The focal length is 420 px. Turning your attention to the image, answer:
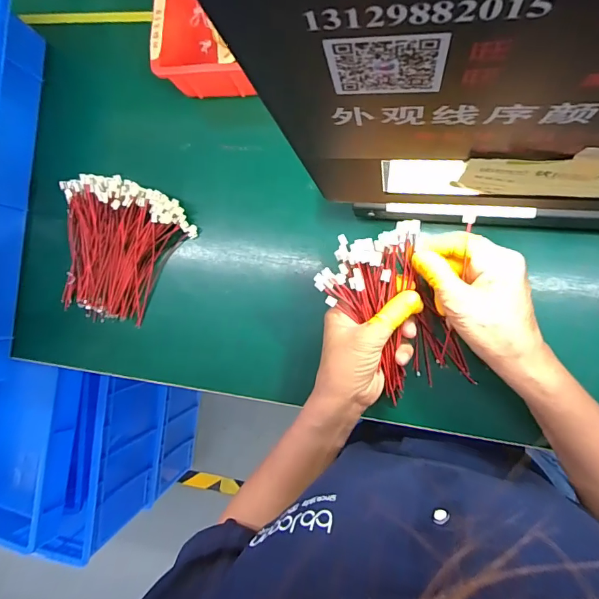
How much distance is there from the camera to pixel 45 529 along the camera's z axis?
0.745 m

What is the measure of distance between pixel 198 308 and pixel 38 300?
0.650ft

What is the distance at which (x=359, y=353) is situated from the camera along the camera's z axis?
0.328 metres

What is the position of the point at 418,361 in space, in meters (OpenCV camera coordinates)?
(0.111, 0.058, 0.391)

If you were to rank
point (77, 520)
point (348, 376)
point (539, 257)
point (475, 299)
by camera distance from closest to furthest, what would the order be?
point (475, 299) → point (348, 376) → point (539, 257) → point (77, 520)

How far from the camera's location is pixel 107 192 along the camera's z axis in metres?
0.417

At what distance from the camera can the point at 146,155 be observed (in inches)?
18.63

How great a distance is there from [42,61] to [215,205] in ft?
0.917

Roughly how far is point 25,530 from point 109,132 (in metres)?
0.710

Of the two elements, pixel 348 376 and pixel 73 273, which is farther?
pixel 73 273

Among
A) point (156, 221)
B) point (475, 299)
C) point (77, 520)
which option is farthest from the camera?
point (77, 520)

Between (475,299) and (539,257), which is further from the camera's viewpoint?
(539,257)

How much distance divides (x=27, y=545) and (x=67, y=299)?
537 mm

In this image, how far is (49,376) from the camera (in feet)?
2.462

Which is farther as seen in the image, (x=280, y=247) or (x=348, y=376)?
(x=280, y=247)

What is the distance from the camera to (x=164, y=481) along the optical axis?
112.9cm

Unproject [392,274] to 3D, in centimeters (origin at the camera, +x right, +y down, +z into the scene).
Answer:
(7.5, -2.0, 33.7)

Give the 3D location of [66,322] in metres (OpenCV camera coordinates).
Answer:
(-0.265, 0.026, 0.477)

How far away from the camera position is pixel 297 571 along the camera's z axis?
0.262 m

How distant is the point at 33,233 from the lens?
495 mm

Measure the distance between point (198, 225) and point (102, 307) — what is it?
0.134 meters

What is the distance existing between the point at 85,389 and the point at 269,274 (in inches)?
23.12

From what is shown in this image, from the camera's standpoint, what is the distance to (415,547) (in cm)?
26.3
